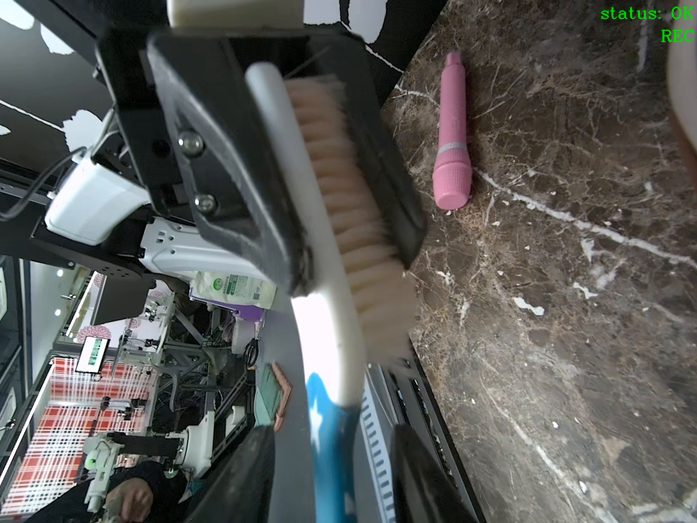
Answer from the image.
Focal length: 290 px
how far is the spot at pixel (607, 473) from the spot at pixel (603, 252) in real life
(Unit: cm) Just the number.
15.7
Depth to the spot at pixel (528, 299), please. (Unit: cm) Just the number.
29.6
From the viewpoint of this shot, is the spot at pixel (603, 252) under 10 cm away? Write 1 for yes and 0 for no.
0
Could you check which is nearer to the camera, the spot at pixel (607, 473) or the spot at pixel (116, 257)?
spot at pixel (607, 473)
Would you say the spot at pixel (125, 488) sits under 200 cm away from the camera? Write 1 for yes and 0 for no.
1
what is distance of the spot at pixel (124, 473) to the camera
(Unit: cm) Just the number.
85.8
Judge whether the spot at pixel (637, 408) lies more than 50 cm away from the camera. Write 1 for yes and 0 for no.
0
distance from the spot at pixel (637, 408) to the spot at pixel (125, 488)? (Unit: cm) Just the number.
117.7
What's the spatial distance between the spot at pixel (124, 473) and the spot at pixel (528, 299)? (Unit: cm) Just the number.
120.1
